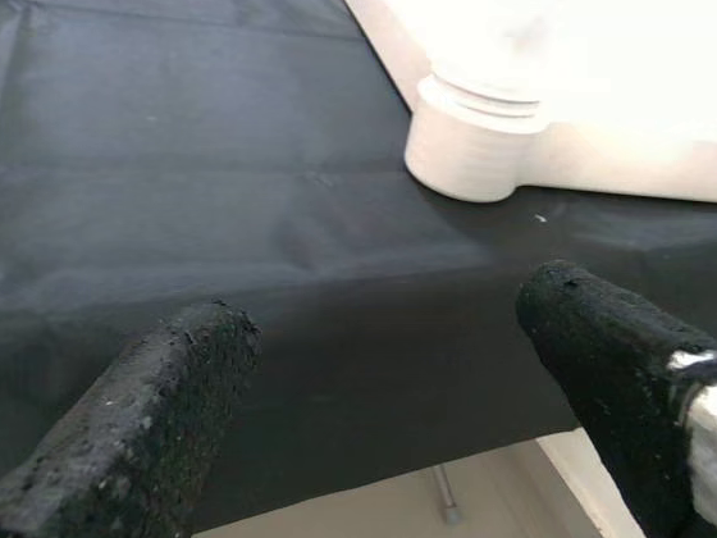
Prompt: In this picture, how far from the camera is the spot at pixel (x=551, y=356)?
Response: 9.3cm

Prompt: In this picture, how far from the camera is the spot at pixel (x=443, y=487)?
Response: 83.9cm

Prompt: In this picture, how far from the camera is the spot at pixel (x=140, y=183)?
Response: 19.6cm

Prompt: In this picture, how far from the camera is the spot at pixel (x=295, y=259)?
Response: 17.6cm

